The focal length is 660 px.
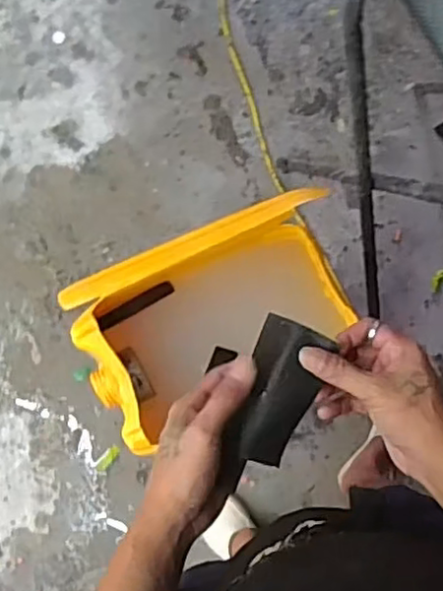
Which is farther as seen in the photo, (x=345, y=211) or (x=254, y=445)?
(x=345, y=211)

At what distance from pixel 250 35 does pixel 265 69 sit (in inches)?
3.49

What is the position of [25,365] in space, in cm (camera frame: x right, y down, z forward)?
(-43.2, 16.1, 150.1)

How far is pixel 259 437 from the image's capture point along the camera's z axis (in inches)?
20.10

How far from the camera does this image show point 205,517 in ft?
1.612

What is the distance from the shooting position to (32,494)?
4.759 feet

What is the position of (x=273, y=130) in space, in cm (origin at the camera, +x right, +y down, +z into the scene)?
(12.9, -39.1, 165.3)

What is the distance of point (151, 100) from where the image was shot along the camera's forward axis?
1650mm

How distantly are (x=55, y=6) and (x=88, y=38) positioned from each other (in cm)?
10.6

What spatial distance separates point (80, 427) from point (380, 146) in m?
0.980

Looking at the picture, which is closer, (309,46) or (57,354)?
(57,354)

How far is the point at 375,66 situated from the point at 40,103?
0.801 m

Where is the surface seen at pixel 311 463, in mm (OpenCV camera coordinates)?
(202, 377, 1433)

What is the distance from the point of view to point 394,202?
154.7 centimetres

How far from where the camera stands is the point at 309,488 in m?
1.408

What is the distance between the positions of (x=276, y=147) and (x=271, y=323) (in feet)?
3.897

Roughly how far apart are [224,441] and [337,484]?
987 mm

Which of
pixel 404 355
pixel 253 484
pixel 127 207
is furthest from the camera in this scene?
pixel 127 207

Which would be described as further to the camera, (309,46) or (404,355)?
(309,46)

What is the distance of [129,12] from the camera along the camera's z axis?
5.581ft

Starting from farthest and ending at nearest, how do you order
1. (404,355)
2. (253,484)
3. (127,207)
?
(127,207)
(253,484)
(404,355)

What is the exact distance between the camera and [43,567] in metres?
1.419

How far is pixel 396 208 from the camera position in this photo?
1.549m
